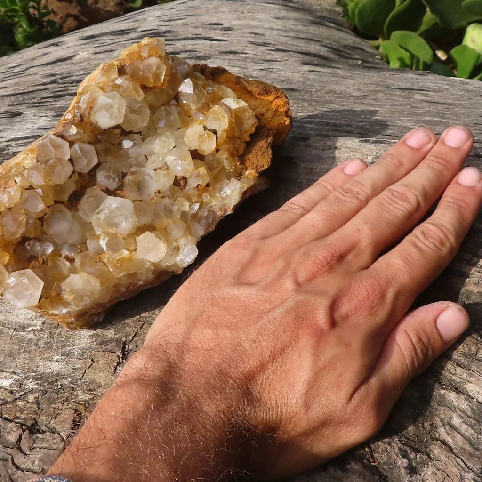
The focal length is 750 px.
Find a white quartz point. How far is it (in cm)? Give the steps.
Position in the image: (115, 216)
Endpoints: (91, 223), (133, 211)
Apparent size = sqrt((133 - 91)**2 + (223 - 211)**2) = 44 px
True size ~ 2.1 cm
Distance from the camera = focal length * true size / apparent size = 750 * 2.1 / 44 = 35.8 cm
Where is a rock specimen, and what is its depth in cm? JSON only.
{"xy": [116, 188], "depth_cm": 37.8}
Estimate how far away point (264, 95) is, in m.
0.406
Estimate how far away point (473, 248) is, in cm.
36.7
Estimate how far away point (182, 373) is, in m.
0.329
